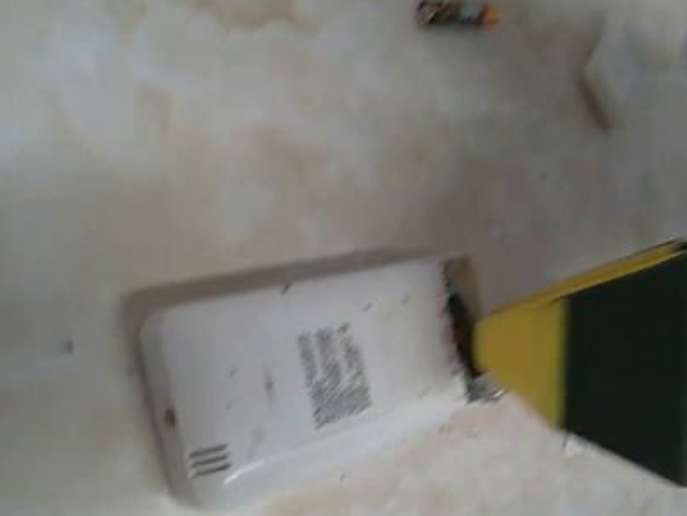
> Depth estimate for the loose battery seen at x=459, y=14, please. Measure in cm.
27.2 cm
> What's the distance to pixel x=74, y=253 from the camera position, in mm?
163 mm
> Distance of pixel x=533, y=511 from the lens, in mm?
261 mm
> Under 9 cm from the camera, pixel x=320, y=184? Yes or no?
no
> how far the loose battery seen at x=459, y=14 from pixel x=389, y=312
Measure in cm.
13.3 cm
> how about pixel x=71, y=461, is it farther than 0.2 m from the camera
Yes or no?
no
